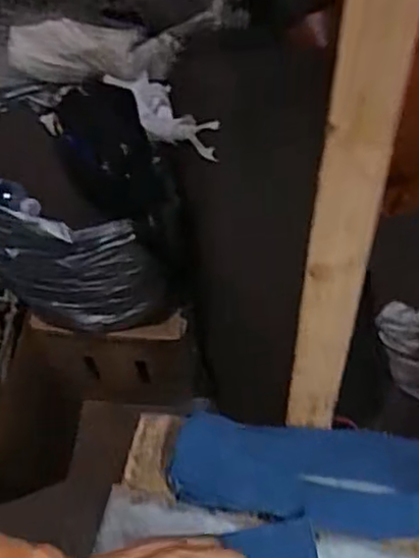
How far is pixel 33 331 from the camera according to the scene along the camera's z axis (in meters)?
1.443

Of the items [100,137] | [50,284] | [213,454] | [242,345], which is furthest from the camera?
[242,345]

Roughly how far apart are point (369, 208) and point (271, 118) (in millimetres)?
888

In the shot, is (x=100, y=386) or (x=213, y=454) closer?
(x=213, y=454)

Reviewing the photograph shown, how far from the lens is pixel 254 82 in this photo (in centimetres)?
121.7

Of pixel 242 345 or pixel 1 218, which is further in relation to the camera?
pixel 242 345

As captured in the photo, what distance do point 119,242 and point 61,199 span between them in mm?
134

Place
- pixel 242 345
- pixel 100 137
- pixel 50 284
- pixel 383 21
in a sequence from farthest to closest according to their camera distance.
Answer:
1. pixel 242 345
2. pixel 50 284
3. pixel 100 137
4. pixel 383 21

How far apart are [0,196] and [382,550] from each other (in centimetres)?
97.5

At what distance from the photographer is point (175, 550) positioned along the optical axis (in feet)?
1.221

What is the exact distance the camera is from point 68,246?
1.257 m

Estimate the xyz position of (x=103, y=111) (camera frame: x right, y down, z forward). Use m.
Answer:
(-0.185, -0.293, 1.184)

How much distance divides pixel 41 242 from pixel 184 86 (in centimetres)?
40.1

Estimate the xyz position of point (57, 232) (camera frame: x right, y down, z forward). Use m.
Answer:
(-0.269, -0.081, 1.189)

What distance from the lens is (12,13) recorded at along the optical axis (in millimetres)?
1347

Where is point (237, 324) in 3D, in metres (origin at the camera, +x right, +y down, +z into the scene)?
(0.062, 0.102, 1.446)

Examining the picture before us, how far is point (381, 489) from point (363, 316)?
102.5 cm

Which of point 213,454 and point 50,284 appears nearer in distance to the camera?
point 213,454

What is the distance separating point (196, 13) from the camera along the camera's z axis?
1.289 metres

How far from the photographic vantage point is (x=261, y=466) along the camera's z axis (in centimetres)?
50.4

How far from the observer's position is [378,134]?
34.5 centimetres

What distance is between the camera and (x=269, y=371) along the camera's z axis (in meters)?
1.466

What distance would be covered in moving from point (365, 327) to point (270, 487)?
1.064 metres
